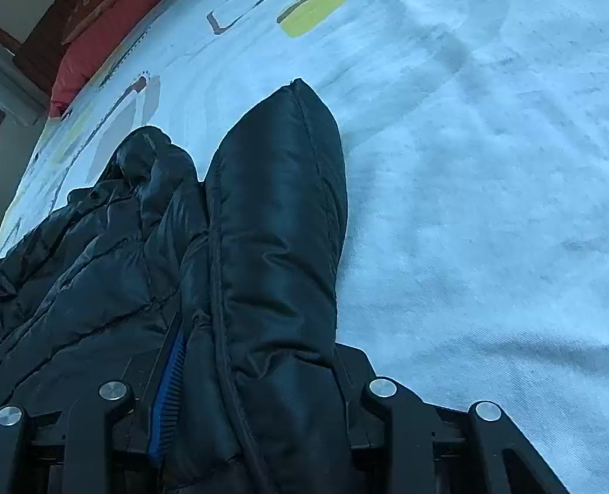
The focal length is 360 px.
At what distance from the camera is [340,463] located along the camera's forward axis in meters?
0.07

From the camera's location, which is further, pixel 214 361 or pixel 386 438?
pixel 214 361

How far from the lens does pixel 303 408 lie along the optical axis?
0.08 meters

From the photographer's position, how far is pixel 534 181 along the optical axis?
9.8cm

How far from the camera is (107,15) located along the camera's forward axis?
0.91m

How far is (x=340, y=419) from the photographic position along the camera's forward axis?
0.08 m

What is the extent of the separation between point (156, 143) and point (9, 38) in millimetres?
1835

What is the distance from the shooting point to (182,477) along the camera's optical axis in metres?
0.08

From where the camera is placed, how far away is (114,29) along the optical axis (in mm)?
900

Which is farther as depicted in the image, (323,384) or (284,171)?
(284,171)

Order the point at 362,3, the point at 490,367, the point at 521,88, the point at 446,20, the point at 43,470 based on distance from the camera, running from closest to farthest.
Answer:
the point at 43,470 → the point at 490,367 → the point at 521,88 → the point at 446,20 → the point at 362,3

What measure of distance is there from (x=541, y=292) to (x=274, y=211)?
8.7 cm

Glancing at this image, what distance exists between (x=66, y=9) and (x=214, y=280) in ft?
5.79

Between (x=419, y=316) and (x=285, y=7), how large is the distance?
0.28 meters

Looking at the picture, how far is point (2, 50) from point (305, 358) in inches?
78.61

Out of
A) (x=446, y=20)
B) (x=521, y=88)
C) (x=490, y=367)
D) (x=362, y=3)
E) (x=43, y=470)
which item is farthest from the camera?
(x=362, y=3)

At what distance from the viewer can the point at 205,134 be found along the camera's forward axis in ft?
0.76

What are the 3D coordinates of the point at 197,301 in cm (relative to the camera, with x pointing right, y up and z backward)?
(-3.5, -1.9, -11.6)

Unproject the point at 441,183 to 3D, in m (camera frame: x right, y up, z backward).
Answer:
(0.048, 0.021, -0.118)

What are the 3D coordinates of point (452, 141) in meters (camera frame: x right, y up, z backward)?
(0.056, 0.038, -0.122)

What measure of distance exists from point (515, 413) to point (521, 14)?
15.9 centimetres

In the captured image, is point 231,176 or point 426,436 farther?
point 231,176

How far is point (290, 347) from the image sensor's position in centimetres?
9.6
